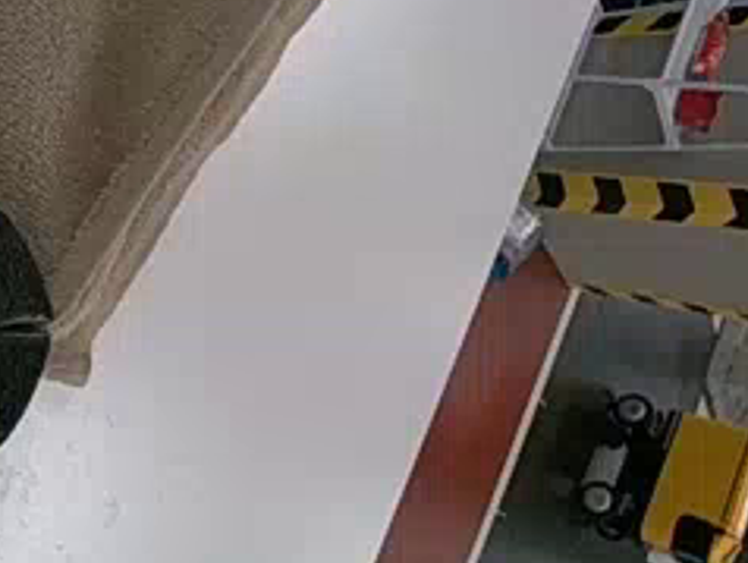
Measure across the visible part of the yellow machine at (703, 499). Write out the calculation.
Physical size: about 71.8 cm
Opposite edges: (682, 560), (729, 426)
Apparent size = sqrt((729 - 682)^2 + (560 - 426)^2) = 142 px
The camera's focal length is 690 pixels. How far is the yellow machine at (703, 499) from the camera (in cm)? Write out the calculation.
Depth = focal length * physical size / apparent size = 690 * 71.8 / 142 = 348.9 cm
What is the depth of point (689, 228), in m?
2.049
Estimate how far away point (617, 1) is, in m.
2.392
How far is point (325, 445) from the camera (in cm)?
41.9
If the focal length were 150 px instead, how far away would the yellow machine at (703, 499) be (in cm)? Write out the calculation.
Depth = focal length * physical size / apparent size = 150 * 71.8 / 142 = 75.8 cm
